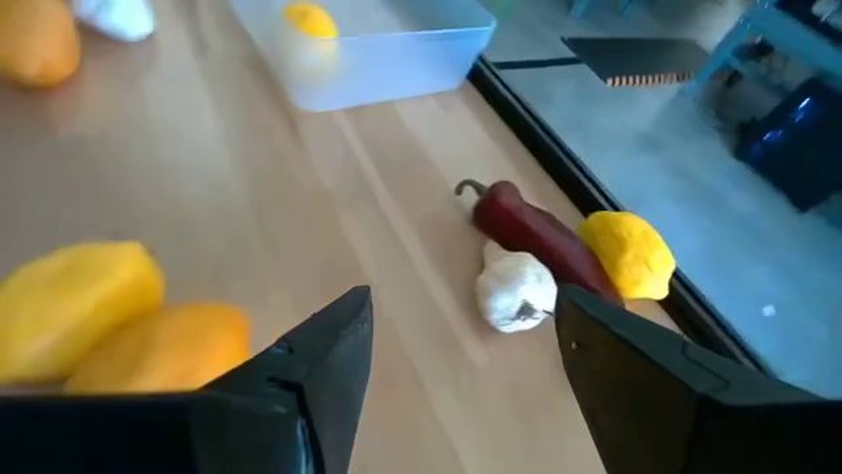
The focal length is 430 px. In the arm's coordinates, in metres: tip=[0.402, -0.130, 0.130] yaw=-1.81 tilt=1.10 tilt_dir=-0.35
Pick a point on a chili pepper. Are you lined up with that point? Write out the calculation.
Chili pepper: pixel (528, 231)
Where the gripper would land if lowered vertically: (381, 451)
Error right in the image: about 0.083 m
Error up in the image: about 0.130 m
Image right, in the arm's axes = (cos(yaw), sin(yaw)) = (cos(-1.81), sin(-1.81)) = (-0.237, -0.972)
Image up, in the arm's axes = (-sin(yaw), cos(yaw)) = (0.972, -0.237)
Move = error right * image right + error up * image up = 0.083 * (-0.237, -0.972) + 0.130 * (0.972, -0.237) = (0.107, -0.111) m
Goal = tip + move = (0.402, -0.130) + (0.107, -0.111) = (0.509, -0.241) m
Distance to move = sqrt(0.107^2 + (-0.111)^2) = 0.154 m
Lined up (within 0.02 m)? 0.154 >= 0.02, so no
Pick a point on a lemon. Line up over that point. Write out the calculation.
Lemon: pixel (626, 244)
Where the gripper would land if lowered vertically: (381, 451)
Error right in the image: about 0.148 m
Error up in the image: about 0.124 m
Image right, in the arm's axes = (cos(yaw), sin(yaw)) = (cos(-1.81), sin(-1.81)) = (-0.237, -0.972)
Image up, in the arm's axes = (-sin(yaw), cos(yaw)) = (0.972, -0.237)
Move = error right * image right + error up * image up = 0.148 * (-0.237, -0.972) + 0.124 * (0.972, -0.237) = (0.085, -0.173) m
Goal = tip + move = (0.402, -0.130) + (0.085, -0.173) = (0.487, -0.303) m
Distance to move = sqrt(0.085^2 + (-0.173)^2) = 0.193 m
Lined up before moving (within 0.02 m)? 0.193 >= 0.02, so no
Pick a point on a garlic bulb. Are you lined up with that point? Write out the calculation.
Garlic bulb: pixel (516, 283)
Where the gripper would land if lowered vertically: (381, 451)
Error right in the image: about 0.064 m
Error up in the image: about 0.079 m
Image right, in the arm's axes = (cos(yaw), sin(yaw)) = (cos(-1.81), sin(-1.81)) = (-0.237, -0.972)
Image up, in the arm's axes = (-sin(yaw), cos(yaw)) = (0.972, -0.237)
Move = error right * image right + error up * image up = 0.064 * (-0.237, -0.972) + 0.079 * (0.972, -0.237) = (0.062, -0.081) m
Goal = tip + move = (0.402, -0.130) + (0.062, -0.081) = (0.464, -0.211) m
Distance to move = sqrt(0.062^2 + (-0.081)^2) = 0.102 m
Lined up (within 0.02 m)? 0.102 >= 0.02, so no
